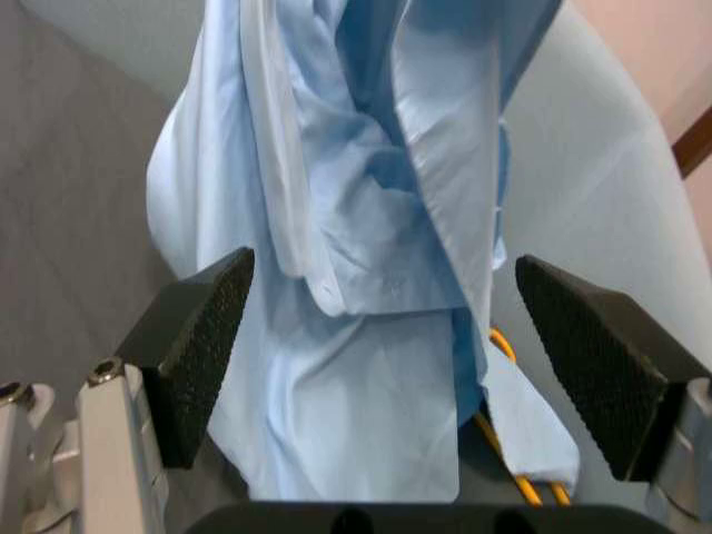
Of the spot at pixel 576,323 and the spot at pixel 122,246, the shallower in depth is the spot at pixel 576,323.
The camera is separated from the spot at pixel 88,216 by 310 mm.
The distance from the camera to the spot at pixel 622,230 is 544 mm.
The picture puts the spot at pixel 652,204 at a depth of 525 mm.
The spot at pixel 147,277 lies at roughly 310 mm from the camera.
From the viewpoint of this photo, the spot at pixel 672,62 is 636 mm away.
